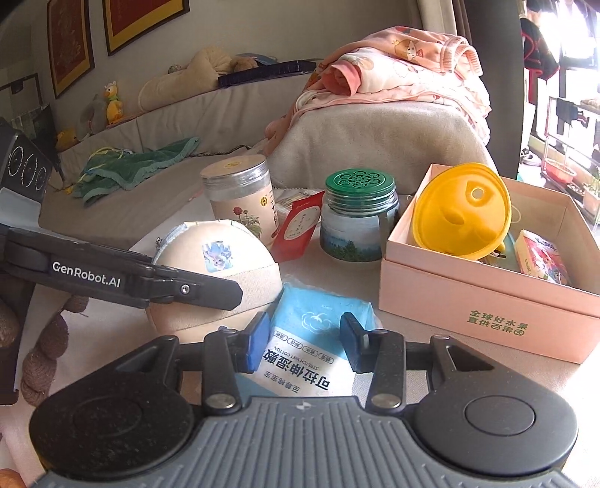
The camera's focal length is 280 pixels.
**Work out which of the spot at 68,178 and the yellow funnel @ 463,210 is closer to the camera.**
the yellow funnel @ 463,210

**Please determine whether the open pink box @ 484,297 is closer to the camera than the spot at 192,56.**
yes

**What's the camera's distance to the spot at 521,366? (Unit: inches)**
5.9 in

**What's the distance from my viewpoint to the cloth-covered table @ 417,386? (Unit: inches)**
6.3 in

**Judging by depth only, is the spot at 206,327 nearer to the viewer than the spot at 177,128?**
yes

